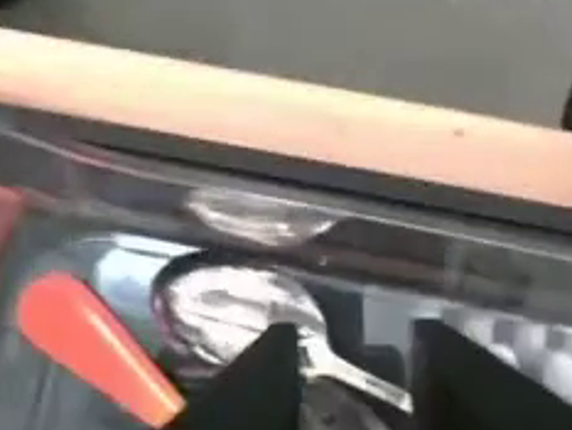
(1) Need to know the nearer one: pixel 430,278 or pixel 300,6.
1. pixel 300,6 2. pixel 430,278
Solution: 2.
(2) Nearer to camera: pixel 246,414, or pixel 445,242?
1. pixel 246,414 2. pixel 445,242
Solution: 1.
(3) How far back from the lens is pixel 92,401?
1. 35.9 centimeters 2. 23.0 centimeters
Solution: 2.
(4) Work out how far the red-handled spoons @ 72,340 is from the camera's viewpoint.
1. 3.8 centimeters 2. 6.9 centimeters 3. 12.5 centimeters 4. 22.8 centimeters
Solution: 4.
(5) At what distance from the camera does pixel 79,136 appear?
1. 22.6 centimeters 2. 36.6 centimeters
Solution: 1.
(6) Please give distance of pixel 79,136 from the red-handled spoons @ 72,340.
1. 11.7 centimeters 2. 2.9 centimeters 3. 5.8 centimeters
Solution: 3.
